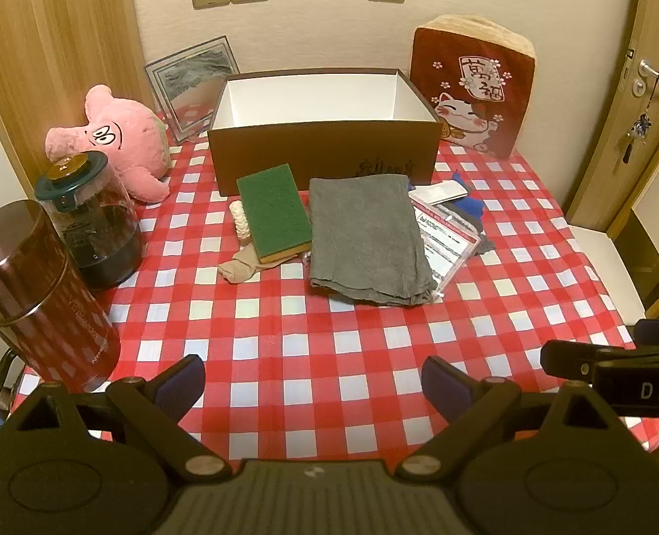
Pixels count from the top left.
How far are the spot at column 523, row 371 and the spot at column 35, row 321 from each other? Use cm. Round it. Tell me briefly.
Estimated: 49 centimetres.
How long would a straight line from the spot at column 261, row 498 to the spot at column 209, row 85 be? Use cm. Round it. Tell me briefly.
Approximately 79 centimetres.
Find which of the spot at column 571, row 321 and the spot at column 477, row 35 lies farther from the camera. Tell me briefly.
The spot at column 477, row 35 is more distant.
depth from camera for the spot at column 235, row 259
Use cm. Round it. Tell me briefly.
45 centimetres from the camera.
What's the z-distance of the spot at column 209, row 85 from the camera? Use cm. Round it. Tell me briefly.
Roughly 68 centimetres.
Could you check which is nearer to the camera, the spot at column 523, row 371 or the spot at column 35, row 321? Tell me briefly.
It's the spot at column 35, row 321.
